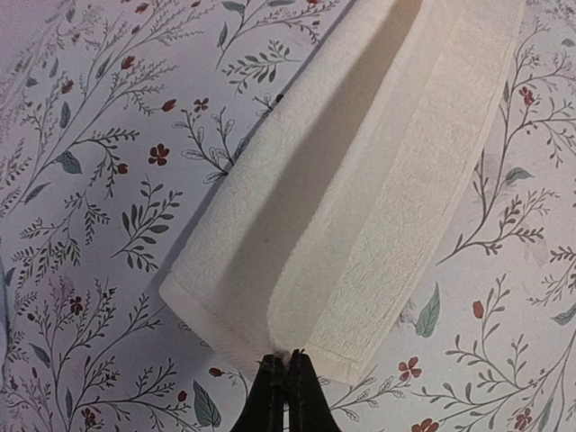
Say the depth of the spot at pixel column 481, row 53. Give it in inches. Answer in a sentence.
The spot at pixel column 481, row 53 has a depth from the camera of 7.2 in.
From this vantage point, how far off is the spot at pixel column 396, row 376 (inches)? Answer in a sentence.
The spot at pixel column 396, row 376 lies at roughly 6.0 in from the camera.
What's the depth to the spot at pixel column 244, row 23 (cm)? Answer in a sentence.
The camera sees the spot at pixel column 244, row 23 at a depth of 21.2 cm.
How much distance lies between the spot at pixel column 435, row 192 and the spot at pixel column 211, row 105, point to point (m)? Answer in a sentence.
A string stretched from the spot at pixel column 435, row 192 to the spot at pixel column 211, row 105 would measure 0.157 m.
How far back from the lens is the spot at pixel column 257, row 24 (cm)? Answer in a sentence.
The distance from the camera to the spot at pixel column 257, row 24 is 21.0 cm.
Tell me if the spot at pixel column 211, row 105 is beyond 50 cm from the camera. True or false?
False
